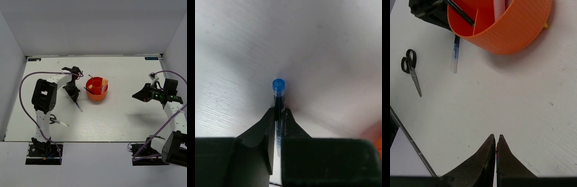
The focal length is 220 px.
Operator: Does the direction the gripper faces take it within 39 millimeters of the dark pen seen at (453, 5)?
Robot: no
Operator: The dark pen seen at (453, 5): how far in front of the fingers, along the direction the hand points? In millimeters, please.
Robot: 263 millimeters
